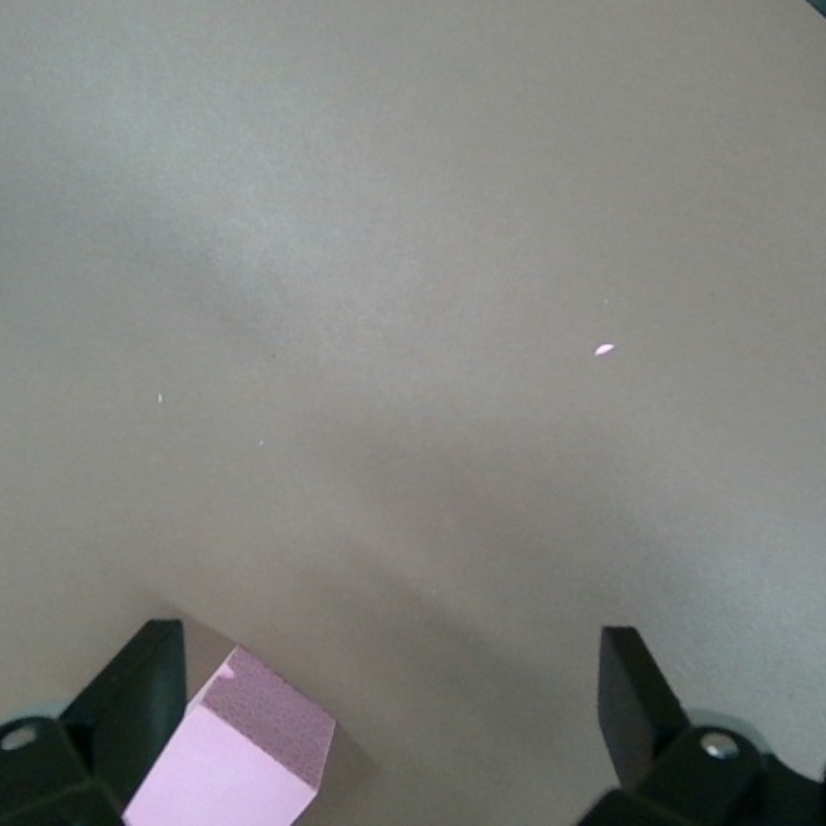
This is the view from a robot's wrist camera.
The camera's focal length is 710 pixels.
Along the line the hand is pointing, how far ahead of the fingertips does the pink block lie?
11 cm forward.
to point at the pink block how must the gripper move in left right and up down
Jog 7 cm to the left and 9 cm down.
